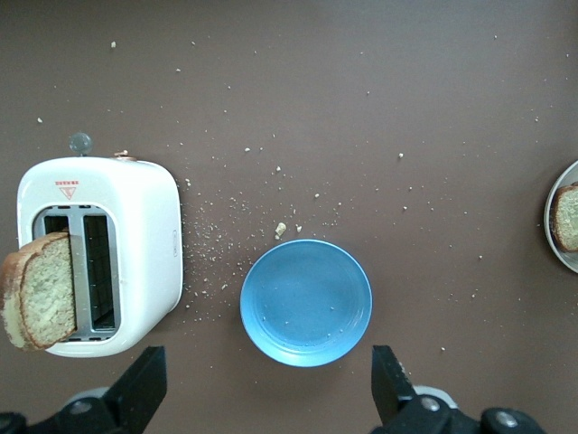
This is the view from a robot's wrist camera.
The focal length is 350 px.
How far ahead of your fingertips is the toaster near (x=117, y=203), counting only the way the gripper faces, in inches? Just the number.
8

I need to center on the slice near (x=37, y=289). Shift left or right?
left

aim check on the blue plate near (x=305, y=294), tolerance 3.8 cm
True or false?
False

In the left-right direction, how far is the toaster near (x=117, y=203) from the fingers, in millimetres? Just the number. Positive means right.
-173

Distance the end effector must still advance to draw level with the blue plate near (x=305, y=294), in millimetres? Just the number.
370

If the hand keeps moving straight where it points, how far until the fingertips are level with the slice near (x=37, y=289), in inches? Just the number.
6

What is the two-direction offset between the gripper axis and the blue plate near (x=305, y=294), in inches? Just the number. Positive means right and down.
(1, 3)

